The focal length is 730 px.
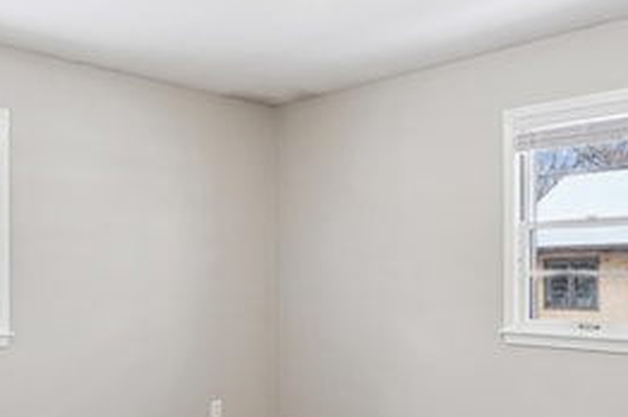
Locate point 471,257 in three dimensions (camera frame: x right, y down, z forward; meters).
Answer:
(0.95, 0.30, 4.32)

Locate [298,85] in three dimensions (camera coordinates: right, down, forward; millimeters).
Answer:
(-91, -822, 5121)

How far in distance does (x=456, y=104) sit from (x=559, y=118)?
2.35 feet

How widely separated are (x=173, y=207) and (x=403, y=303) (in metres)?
1.70

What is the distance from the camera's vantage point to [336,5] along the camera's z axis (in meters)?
3.66

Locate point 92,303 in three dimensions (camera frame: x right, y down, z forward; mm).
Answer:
(-1370, 605, 4594)

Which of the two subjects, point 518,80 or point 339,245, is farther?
point 339,245

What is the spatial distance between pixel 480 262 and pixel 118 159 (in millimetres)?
2381

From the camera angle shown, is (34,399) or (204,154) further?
(204,154)

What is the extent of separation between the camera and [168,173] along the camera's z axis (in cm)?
506

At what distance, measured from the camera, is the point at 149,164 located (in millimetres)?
4966

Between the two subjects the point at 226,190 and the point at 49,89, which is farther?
the point at 226,190

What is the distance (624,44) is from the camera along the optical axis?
146 inches

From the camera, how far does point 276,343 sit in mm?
5534

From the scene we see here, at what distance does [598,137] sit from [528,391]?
1435 millimetres

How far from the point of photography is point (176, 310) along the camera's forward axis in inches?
197

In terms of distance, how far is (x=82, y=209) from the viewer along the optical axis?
460cm

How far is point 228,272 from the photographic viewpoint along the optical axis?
5348mm

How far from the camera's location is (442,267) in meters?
4.47

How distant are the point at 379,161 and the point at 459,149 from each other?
0.64 metres

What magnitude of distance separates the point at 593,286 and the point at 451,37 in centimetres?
156
